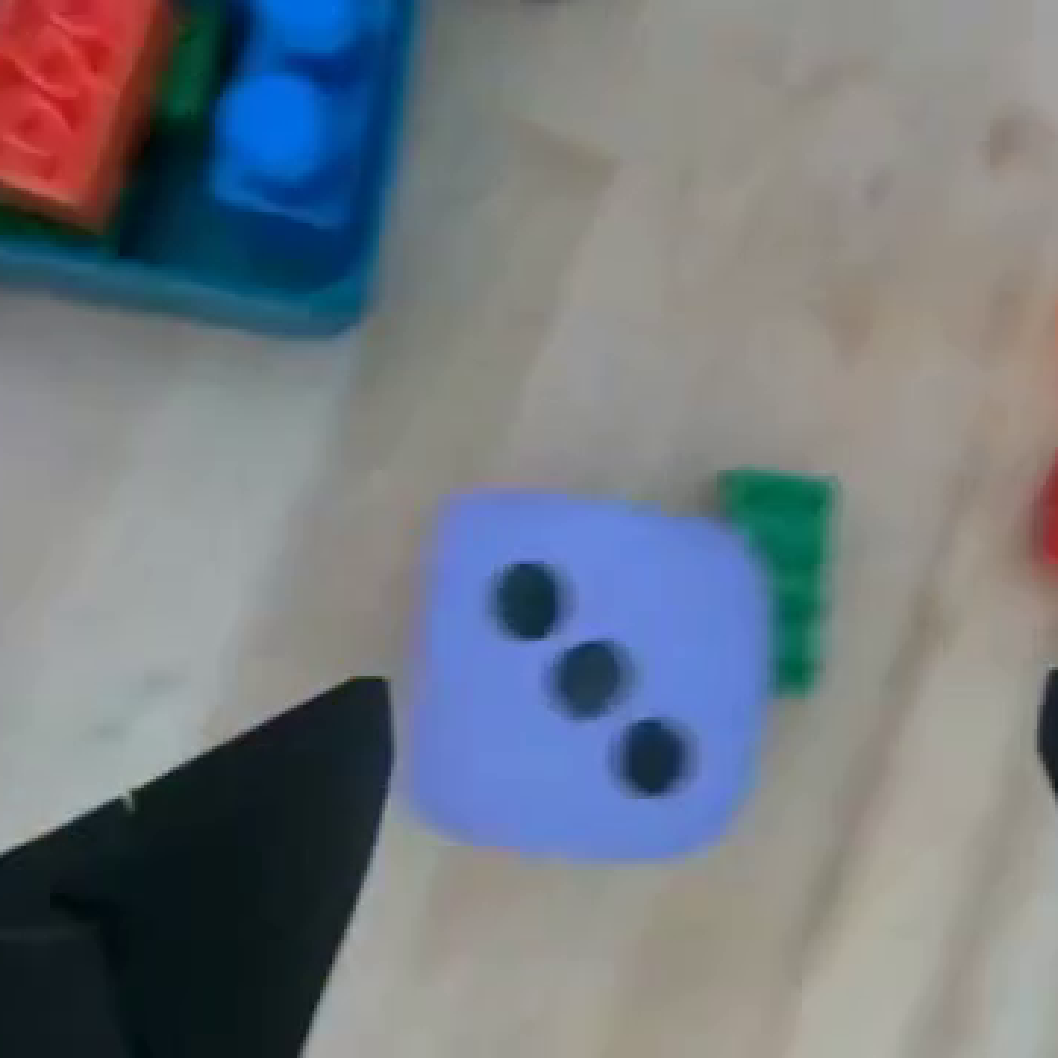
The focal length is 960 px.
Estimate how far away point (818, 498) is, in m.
0.28
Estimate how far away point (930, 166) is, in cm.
30.9
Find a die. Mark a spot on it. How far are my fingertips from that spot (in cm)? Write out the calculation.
Where the fingertips would meet: at (710, 705), depth ≈ 11.0 cm
Die: at (583, 677), depth ≈ 20.3 cm
Ahead = object depth - fingertip depth = 20.3 - 11.0 = 9.3 cm
Right of the fingertips ≈ -1.8 cm
Down from the fingertips ≈ 1.0 cm
Distance = √(ahead² + right² + down²) = √(9.3² + (-1.8)² + 1.0²) = 9.5 cm
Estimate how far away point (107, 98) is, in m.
0.23
